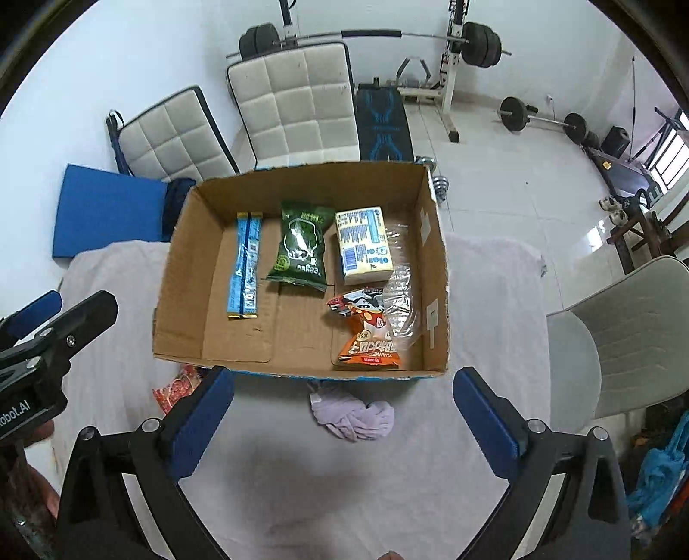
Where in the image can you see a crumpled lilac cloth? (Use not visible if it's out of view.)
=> (353, 416)
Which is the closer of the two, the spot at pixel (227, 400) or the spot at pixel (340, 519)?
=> The spot at pixel (227, 400)
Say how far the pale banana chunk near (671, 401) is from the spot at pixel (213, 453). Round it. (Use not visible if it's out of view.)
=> not visible
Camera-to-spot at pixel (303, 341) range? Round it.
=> 34 centimetres
